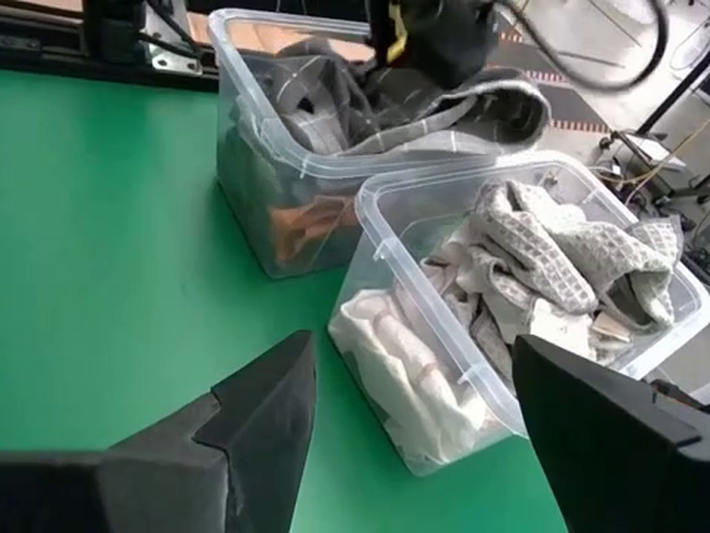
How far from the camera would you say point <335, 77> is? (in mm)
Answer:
332 millimetres.
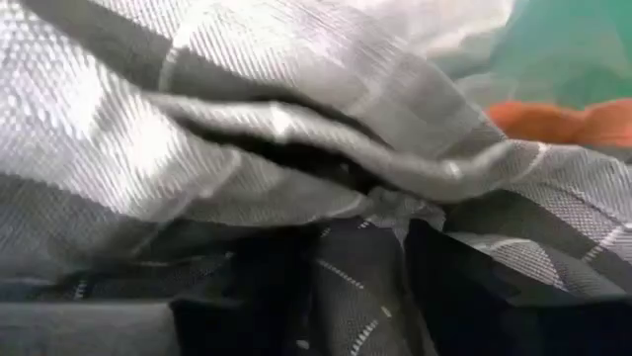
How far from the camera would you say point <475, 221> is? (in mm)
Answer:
92 millimetres.
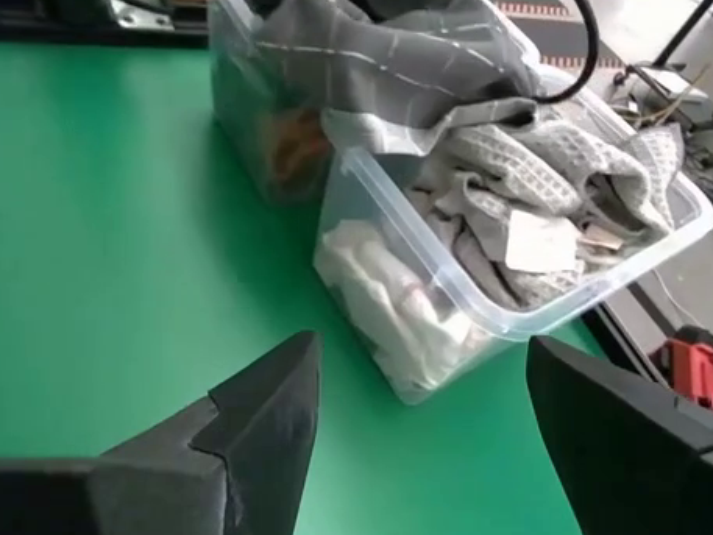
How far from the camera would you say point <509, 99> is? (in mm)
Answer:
258 millimetres.
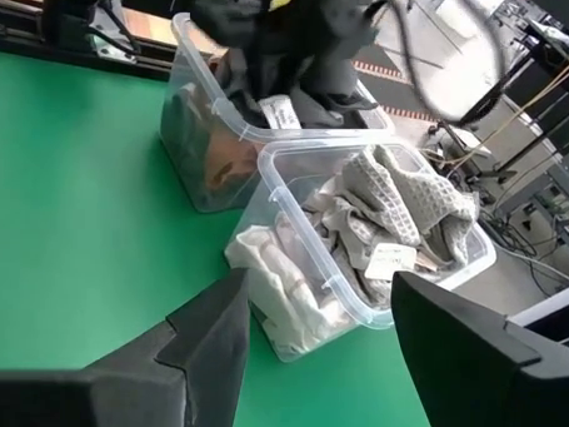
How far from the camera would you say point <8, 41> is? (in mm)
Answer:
425 millimetres.
